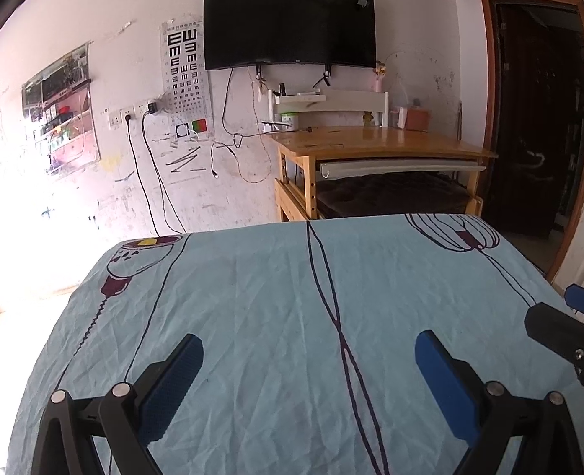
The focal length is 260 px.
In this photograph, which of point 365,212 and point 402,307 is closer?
point 402,307

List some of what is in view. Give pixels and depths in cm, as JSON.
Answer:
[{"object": "blue sheet", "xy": [264, 297], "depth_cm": 22.2}]

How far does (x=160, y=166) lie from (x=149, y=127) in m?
0.241

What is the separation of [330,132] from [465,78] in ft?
4.631

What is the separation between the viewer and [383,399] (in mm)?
130

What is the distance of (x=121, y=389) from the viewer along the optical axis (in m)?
0.060

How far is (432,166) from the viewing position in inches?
38.67

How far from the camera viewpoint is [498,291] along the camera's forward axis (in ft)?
0.646

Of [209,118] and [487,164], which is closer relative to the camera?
[209,118]

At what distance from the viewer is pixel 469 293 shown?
0.201 metres

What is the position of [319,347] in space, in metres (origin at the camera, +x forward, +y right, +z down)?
(0.172, 0.020, 0.078)

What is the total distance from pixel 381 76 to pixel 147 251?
1.616 m

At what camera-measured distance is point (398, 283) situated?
225mm

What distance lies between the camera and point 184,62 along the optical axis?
1064 millimetres

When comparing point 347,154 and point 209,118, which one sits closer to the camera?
point 347,154

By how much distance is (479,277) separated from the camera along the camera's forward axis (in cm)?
21.9

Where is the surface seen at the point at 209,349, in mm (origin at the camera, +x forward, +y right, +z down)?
(174, -64, 83)

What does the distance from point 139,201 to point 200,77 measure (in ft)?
2.586
